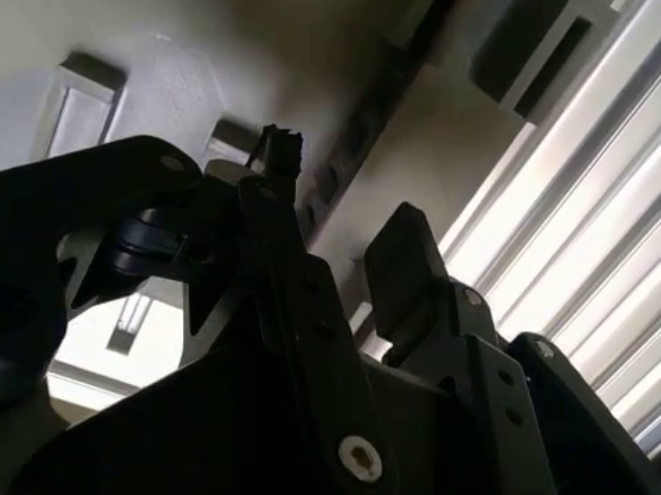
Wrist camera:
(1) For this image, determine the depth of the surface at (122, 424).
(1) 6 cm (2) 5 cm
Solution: (1)
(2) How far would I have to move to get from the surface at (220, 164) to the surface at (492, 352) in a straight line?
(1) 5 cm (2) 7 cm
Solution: (2)
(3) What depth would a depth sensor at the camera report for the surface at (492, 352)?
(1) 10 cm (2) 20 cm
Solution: (1)
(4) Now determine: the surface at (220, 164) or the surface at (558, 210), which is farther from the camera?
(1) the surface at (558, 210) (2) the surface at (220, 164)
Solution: (1)
